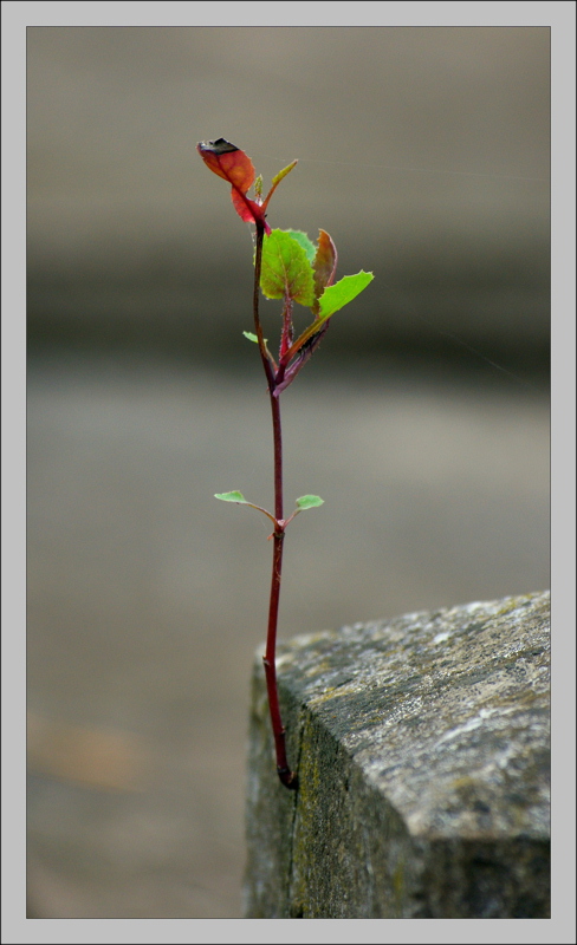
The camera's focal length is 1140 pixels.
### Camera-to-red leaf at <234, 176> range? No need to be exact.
roughly 21cm

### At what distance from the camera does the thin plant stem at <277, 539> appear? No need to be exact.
roughly 23cm

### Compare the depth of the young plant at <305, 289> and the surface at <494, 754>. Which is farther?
the young plant at <305, 289>

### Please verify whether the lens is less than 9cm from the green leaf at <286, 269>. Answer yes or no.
no

